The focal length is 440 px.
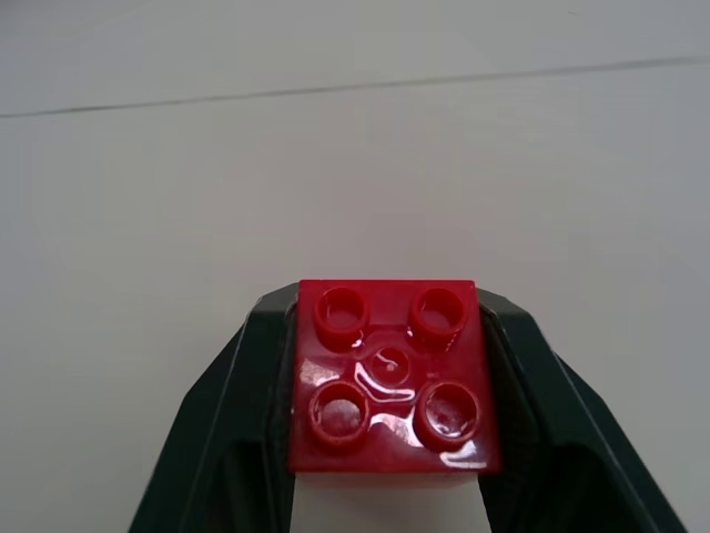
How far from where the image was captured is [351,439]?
6.5 centimetres

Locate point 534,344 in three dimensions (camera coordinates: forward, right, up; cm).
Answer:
(6.8, 2.9, -1.3)

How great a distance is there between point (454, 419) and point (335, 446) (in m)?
0.02

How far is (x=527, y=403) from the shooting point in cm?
6.0

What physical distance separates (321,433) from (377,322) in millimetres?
21

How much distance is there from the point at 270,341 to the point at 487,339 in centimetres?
3.6

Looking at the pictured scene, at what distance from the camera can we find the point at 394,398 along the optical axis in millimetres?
70

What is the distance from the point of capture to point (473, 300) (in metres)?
0.08

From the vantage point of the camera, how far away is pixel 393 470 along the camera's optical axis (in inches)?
2.56

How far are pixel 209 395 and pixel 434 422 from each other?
0.111 feet

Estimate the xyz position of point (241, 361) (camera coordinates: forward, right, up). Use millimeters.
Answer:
(64, -16, -14)

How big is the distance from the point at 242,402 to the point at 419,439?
1.10 inches

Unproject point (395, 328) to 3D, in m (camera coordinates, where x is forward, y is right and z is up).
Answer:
(0.075, 0.008, -0.011)

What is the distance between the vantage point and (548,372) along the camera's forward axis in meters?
0.06

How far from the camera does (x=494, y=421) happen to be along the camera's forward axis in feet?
0.22

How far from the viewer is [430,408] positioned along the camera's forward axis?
6.8 centimetres

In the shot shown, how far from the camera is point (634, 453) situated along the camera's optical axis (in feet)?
0.19
